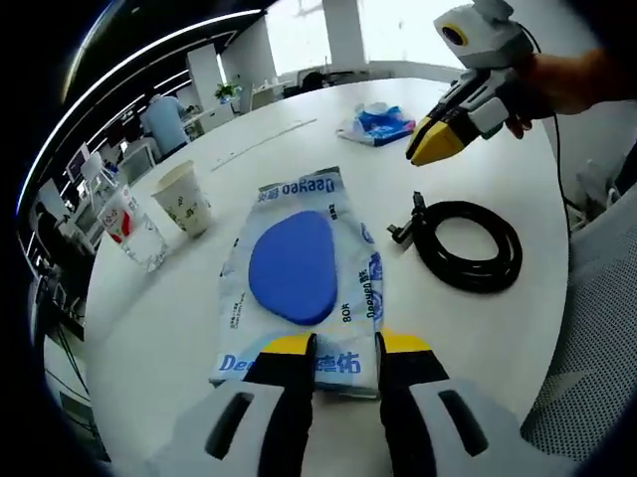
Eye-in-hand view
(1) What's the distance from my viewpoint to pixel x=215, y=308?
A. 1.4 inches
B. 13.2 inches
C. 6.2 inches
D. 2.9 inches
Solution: C.
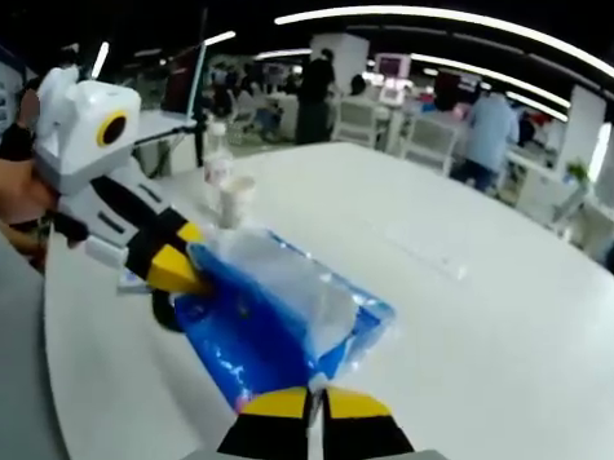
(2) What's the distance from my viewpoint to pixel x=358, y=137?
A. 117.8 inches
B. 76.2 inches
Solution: A.
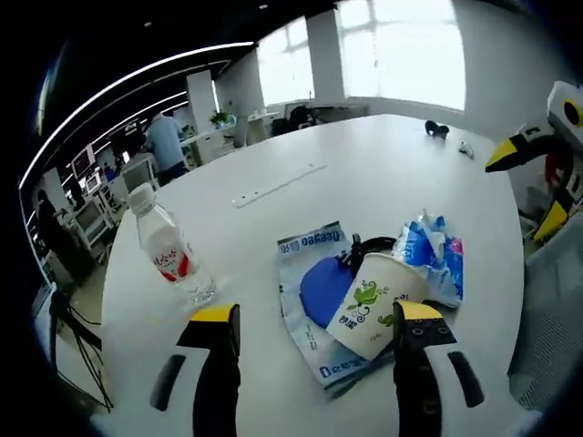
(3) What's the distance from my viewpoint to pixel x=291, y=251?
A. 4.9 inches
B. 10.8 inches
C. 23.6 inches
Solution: B.
